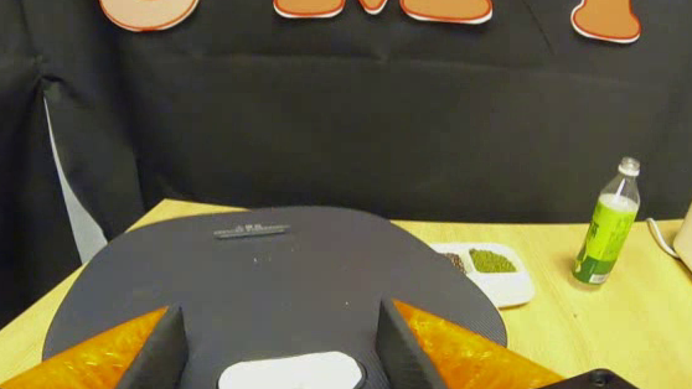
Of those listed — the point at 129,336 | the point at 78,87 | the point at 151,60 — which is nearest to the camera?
the point at 129,336

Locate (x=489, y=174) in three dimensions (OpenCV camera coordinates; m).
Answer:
(0.266, -0.036, 0.701)

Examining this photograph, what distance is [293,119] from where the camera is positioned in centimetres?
70.4

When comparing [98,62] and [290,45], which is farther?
[98,62]

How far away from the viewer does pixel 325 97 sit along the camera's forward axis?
2.201 feet

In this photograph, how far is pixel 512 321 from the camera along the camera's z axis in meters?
0.44

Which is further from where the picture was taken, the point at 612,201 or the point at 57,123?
the point at 57,123

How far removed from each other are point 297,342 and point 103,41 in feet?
2.99

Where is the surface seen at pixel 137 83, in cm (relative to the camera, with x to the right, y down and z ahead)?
(-45.7, -27.4, 75.6)

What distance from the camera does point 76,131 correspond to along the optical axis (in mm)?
825

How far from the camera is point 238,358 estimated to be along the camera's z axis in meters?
0.14

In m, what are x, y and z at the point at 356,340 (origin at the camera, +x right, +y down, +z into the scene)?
(0.007, 0.069, 0.156)

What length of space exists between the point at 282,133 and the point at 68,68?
58.2cm

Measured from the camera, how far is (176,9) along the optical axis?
62.5 centimetres

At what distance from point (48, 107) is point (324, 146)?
707mm

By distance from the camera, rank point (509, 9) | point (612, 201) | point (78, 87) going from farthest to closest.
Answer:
point (78, 87), point (509, 9), point (612, 201)

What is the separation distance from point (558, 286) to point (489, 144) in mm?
308

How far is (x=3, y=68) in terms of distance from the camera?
0.59m

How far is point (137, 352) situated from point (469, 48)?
2.135 ft

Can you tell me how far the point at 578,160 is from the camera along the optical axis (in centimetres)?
66.4

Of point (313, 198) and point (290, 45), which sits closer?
point (290, 45)

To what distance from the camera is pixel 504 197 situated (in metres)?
0.72

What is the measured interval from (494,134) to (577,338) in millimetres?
416
